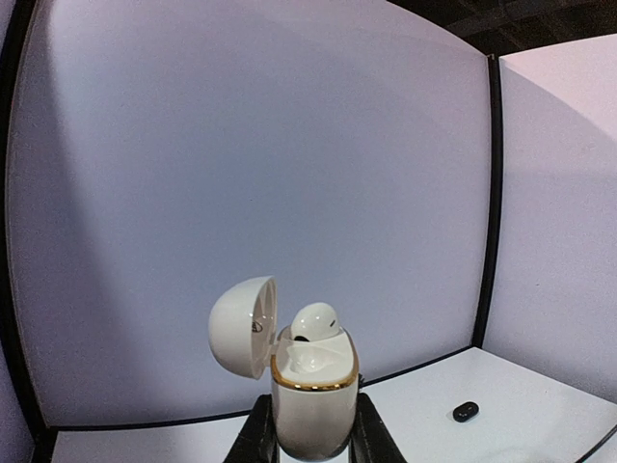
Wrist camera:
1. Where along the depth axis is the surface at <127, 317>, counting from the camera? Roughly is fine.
Approximately 20 inches.
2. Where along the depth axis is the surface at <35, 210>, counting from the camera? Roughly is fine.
Approximately 17 inches.
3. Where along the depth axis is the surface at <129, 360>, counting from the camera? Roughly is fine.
Approximately 20 inches.
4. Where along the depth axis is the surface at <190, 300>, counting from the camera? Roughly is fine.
Approximately 22 inches.
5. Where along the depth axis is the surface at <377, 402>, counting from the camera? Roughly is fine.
Approximately 25 inches.
